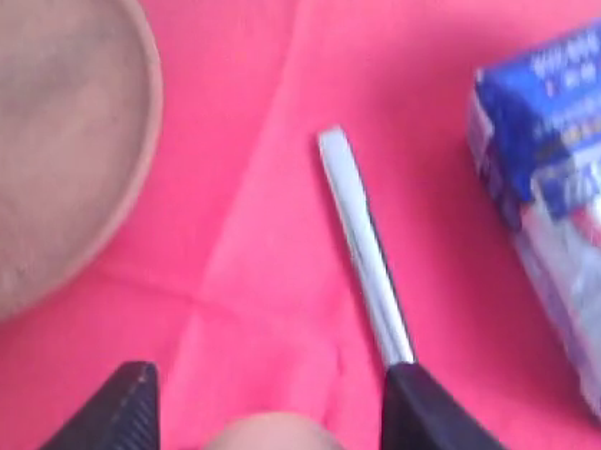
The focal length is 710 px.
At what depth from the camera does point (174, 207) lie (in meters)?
0.246

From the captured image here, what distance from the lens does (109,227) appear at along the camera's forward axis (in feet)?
0.780

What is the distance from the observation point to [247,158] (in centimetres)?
24.6

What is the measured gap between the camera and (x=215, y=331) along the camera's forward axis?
0.235 meters

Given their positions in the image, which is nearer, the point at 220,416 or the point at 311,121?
the point at 220,416

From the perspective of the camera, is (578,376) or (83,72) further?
(83,72)

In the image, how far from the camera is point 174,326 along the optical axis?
23.7 cm

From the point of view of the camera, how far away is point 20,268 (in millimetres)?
239

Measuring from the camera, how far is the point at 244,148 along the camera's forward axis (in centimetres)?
24.7

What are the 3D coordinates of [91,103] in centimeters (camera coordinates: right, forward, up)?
(-7.5, 25.1, 4.4)

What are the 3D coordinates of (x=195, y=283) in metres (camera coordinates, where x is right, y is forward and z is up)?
(-0.036, 0.240, -0.020)

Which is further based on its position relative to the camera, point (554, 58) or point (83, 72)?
point (83, 72)

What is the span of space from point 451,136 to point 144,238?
0.362ft

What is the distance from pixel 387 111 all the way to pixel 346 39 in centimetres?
3.1

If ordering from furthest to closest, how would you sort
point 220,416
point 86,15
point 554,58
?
point 86,15 > point 554,58 > point 220,416

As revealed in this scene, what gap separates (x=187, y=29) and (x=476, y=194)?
0.392 ft

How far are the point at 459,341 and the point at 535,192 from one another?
5.6 centimetres

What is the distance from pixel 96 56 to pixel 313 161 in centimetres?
8.8

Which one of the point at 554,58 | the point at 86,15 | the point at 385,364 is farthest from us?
the point at 86,15

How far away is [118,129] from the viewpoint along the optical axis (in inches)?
9.69

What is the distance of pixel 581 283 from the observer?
186 mm

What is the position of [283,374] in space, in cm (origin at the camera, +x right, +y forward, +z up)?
(-0.6, 22.9, -4.8)

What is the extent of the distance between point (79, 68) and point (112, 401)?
18.2cm
